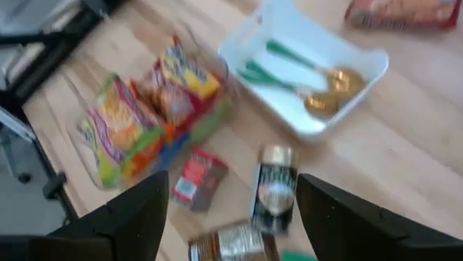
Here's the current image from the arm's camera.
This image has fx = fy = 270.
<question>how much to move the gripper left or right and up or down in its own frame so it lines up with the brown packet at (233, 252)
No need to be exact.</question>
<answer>right by 1 inch, down by 9 inches</answer>
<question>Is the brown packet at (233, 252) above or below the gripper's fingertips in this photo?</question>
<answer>below</answer>
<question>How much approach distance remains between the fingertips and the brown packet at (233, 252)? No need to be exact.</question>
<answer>roughly 8 inches</answer>
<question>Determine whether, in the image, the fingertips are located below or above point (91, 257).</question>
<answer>above</answer>
